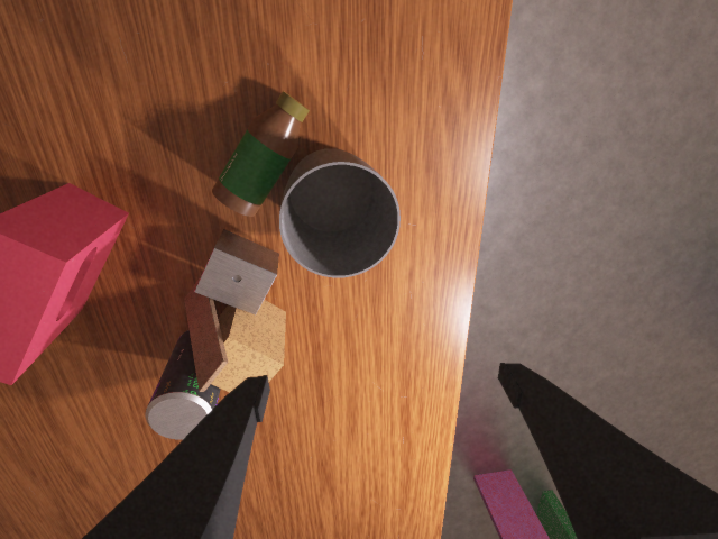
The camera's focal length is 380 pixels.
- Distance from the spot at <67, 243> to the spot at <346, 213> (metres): 0.26
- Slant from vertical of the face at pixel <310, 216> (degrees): 89
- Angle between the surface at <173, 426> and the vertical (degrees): 90
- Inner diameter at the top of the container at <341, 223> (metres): 0.10
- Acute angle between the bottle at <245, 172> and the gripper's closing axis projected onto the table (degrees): 51
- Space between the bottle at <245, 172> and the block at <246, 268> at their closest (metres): 0.04
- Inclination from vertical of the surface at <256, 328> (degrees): 0
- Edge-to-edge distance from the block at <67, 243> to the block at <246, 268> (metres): 0.09
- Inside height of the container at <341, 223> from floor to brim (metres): 0.11
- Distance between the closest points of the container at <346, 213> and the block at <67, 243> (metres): 0.17
